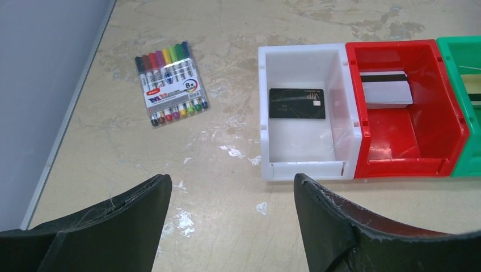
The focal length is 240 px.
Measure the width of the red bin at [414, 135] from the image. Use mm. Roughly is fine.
119 millimetres
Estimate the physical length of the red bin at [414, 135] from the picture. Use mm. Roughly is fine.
182 millimetres
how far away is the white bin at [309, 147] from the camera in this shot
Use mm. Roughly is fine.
366 millimetres
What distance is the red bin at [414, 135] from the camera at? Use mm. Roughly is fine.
357 millimetres
